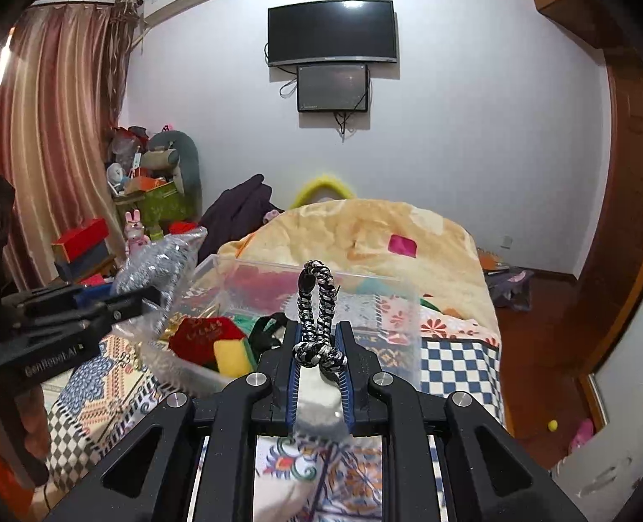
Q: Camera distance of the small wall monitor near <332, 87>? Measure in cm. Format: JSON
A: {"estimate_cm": 117.6}
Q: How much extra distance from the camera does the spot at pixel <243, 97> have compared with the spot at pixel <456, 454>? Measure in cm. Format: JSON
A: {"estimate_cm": 129.1}
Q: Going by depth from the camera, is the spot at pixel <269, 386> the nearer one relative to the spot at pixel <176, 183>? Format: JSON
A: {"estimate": true}
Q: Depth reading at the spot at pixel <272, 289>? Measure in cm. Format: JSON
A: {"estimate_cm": 31.6}
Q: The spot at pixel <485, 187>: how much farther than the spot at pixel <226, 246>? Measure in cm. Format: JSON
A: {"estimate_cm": 56.1}
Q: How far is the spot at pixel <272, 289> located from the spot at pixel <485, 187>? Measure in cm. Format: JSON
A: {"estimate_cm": 156.1}
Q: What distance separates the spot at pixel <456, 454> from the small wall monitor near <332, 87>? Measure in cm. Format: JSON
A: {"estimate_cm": 150.6}
